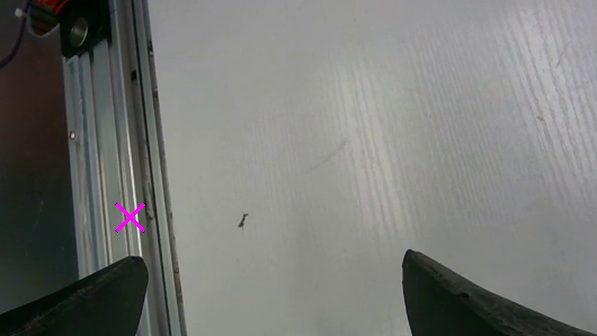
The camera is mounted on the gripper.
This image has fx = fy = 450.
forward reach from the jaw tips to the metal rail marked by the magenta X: 17 cm
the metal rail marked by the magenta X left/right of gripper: left
